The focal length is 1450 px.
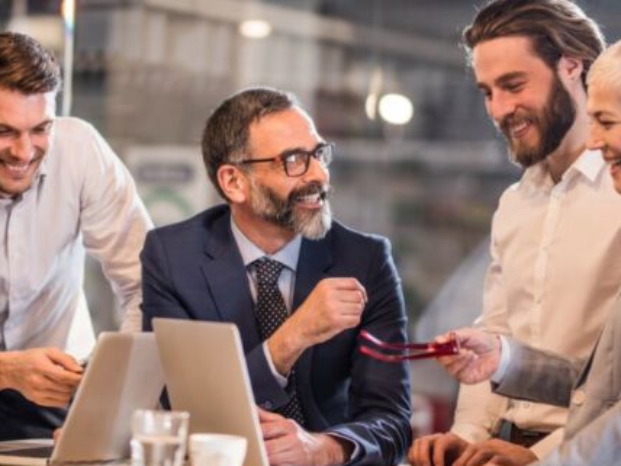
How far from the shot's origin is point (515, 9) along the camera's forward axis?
10.9 ft

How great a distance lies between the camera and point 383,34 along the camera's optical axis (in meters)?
7.28

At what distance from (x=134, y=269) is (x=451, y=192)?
338 cm

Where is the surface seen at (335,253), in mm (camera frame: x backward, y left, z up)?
(-3201, -56, -45)

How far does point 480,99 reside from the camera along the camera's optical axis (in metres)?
6.36

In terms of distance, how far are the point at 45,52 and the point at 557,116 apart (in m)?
1.25

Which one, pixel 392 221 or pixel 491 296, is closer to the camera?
pixel 491 296

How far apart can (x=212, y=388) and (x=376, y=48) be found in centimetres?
506

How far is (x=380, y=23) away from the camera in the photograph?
23.9 feet

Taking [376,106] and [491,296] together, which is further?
[376,106]

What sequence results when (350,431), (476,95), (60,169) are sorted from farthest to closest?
(476,95) > (60,169) > (350,431)

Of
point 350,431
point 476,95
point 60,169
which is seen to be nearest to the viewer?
point 350,431

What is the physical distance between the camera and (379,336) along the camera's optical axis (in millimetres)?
3149

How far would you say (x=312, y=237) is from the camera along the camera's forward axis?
314 cm

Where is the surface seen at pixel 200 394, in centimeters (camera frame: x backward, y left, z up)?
(-248, 19, -28)

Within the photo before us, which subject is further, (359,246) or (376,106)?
(376,106)

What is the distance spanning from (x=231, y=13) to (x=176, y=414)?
18.2 ft

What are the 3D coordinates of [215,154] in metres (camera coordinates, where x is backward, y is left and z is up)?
(-3.29, 0.22, 0.18)

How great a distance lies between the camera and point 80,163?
370 centimetres

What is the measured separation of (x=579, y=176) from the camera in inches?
124

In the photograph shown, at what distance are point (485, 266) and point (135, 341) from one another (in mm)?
4536

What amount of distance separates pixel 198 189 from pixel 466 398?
13.2 ft

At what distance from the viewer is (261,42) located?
7524 millimetres
